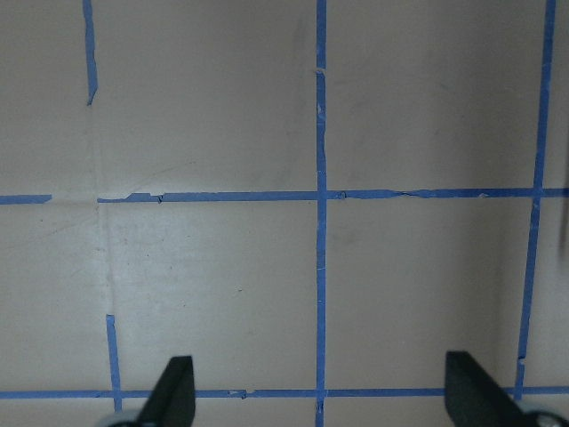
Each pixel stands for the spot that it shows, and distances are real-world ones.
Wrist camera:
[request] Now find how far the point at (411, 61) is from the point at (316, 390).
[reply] Just about 39.0 centimetres.
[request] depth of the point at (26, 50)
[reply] Roughly 43.2 centimetres.
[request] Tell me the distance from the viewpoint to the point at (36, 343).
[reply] It's roughly 48.7 centimetres from the lens.
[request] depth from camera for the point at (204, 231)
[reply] Roughly 46.4 centimetres from the viewpoint.
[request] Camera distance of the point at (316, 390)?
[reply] That's 49.4 centimetres.
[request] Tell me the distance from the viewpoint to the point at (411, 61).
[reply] Estimated at 43.2 centimetres.
